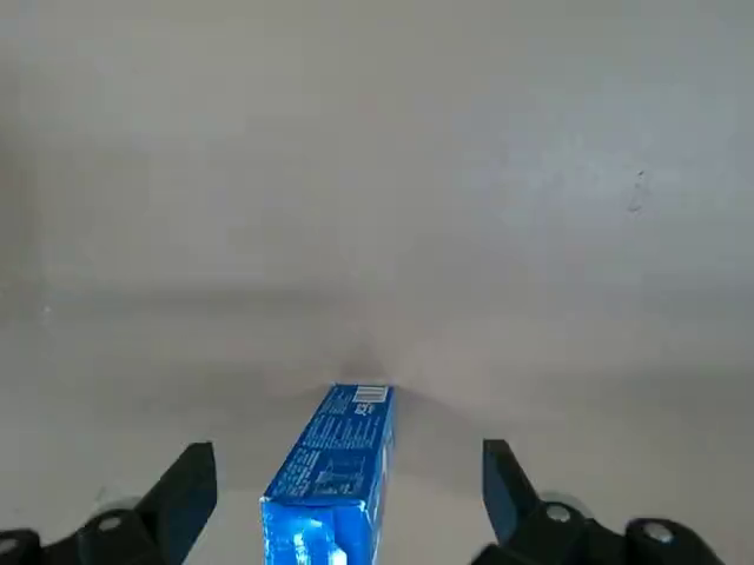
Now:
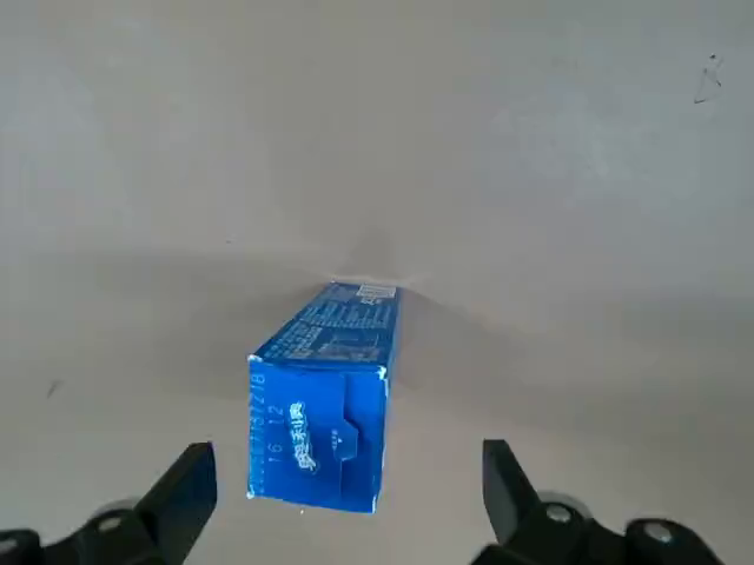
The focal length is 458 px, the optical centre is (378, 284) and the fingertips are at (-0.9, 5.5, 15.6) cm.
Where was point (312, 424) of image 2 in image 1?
[312, 549]
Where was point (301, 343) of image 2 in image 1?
[302, 473]
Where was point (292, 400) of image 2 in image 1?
[295, 532]
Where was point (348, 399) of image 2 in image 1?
[337, 529]
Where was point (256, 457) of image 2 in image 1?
out of view
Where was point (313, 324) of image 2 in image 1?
[314, 447]
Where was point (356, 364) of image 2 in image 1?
[343, 498]
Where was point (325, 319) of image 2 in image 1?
[324, 440]
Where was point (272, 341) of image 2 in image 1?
[279, 476]
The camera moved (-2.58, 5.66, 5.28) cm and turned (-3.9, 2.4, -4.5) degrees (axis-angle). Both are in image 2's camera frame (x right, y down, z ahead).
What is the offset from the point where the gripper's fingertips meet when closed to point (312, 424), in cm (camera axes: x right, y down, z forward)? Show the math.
Match in image 1: (312, 549)
Lens distortion: small
With the camera's turn undone = (312, 549) rotated by (3.9, -2.4, 4.5) degrees = (276, 504)
Disparity in y = 504 − 424 = 80 px
Pixels from centre = 504 − 284 = 220 px
Depth = (focal length × move down − pixels from centre × move ahead) ÷ disparity = (458 × 5.66 − 220 × 5.28) ÷ 80 = (2592.28 − 1161.6) ÷ 80 = 1430.68 ÷ 80 = 17.9 cm
Right of the camera = (x − centre x) × depth ÷ focal length = (312 − 378) × 17.9 ÷ 458 = -2.6 cm
Down from the camera = (y − centre y) × depth ÷ focal length = (424 − 284) × 17.9 ÷ 458 = 5.5 cm
From the fingertips = (right, down, depth) − fingertips = (-2.6, 5.5, 17.9) − (-0.9, 5.5, 15.6) = (-1.7, 0.0, 2.3) cm
Would closing now pinch that exact spot? no
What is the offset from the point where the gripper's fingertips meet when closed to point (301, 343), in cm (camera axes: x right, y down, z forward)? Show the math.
Match in image 1: (302, 473)
Lens distortion: small
With the camera's turn undone = (302, 473) rotated by (3.9, -2.4, 4.5) degrees = (271, 432)
Disparity in y = 432 − 343 = 89 px
Pixels from centre = 432 − 284 = 148 px
Depth = (focal length × move down − pixels from centre × move ahead) ÷ disparity = (458 × 5.66 − 148 × 5.28) ÷ 89 = (2592.28 − 781.44) ÷ 89 = 1810.84 ÷ 89 = 20.3 cm
Right of the camera = (x − centre x) × depth ÷ focal length = (301 − 378) × 20.3 ÷ 458 = -3.4 cm
Down from the camera = (y − centre y) × depth ÷ focal length = (343 − 284) × 20.3 ÷ 458 = 2.6 cm
From the fingertips = (right, down, depth) − fingertips = (-3.4, 2.6, 20.3) − (-0.9, 5.5, 15.6) = (-2.5, -2.9, 4.7) cm
Would closing now pinch that exact spot? no
